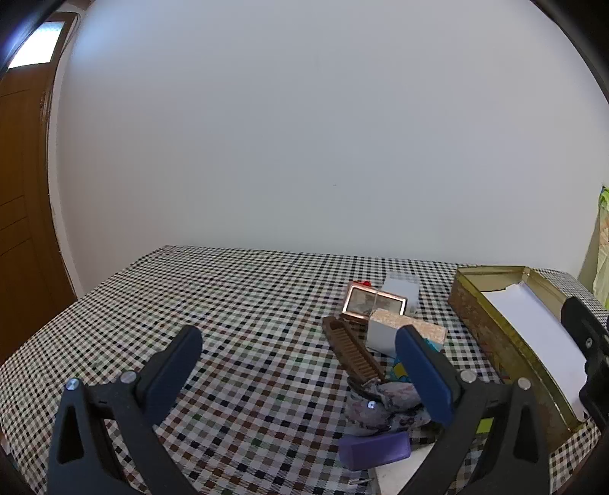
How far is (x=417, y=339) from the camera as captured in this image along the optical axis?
91 mm

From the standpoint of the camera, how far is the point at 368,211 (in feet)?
1.490

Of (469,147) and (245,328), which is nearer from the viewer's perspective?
(245,328)

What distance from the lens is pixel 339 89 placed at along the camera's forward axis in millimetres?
372

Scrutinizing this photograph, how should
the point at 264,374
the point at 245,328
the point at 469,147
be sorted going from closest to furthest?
the point at 264,374 → the point at 245,328 → the point at 469,147

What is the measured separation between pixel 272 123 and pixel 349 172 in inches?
7.68

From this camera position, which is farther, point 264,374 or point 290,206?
point 290,206

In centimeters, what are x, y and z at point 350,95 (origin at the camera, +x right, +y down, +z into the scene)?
(10.3, -31.6, 37.1)

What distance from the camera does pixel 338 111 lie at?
1.290 feet

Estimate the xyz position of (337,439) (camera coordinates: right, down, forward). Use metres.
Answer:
(0.031, 0.146, 0.142)

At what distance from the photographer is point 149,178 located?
578 mm

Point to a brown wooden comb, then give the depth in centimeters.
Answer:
(352, 352), 22.7 centimeters

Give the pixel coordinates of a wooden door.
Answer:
(23, 198)

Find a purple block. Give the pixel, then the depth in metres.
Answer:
[374,449], 0.103 metres

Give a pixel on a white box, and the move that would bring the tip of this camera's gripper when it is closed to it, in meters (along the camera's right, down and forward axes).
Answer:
(383, 333), offset (0.091, 0.047, 0.094)

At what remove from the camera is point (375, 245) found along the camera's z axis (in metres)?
0.475

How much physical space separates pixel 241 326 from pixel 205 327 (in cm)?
5.0

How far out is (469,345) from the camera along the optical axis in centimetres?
21.3

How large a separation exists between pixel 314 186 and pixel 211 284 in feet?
0.917

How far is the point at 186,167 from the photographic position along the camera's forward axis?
532 millimetres

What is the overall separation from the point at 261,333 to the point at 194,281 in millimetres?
202
